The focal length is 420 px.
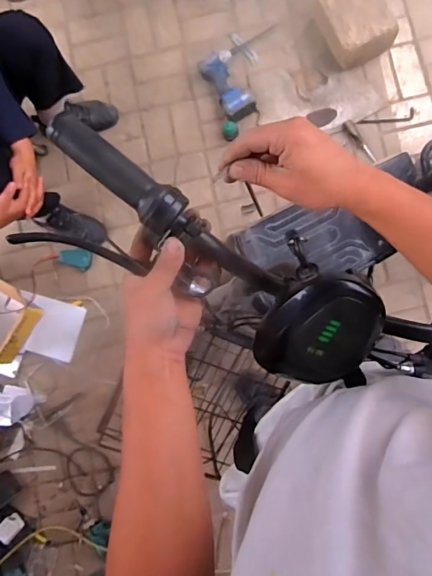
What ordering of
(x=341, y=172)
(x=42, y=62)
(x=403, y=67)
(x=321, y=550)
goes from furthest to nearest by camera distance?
(x=403, y=67)
(x=42, y=62)
(x=341, y=172)
(x=321, y=550)

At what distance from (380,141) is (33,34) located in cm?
104.5

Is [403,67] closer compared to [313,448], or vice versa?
[313,448]

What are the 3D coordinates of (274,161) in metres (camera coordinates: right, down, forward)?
(0.053, -0.114, 0.372)

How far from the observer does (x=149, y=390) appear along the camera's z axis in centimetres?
40.5

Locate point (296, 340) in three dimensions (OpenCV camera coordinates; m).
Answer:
(0.086, 0.054, 0.444)

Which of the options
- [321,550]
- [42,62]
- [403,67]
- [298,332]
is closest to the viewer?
[321,550]

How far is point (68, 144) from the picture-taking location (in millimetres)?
389

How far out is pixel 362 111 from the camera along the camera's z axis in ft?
4.392

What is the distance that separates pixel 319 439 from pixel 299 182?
0.732 ft

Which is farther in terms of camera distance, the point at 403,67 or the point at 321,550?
the point at 403,67

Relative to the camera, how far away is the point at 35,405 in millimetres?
1526

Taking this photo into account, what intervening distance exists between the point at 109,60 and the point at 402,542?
165.9 cm

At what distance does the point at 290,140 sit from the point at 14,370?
1440 millimetres

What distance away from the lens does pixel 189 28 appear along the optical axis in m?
1.453

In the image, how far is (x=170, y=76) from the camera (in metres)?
1.471

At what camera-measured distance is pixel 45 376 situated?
1525 mm

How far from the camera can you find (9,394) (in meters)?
1.485

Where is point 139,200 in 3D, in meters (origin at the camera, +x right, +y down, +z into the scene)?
(-0.069, -0.082, 0.396)

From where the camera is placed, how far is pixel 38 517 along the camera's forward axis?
1472 millimetres

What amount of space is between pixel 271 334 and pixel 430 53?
1.387 m

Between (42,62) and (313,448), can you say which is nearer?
(313,448)

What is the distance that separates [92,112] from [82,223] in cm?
37.7
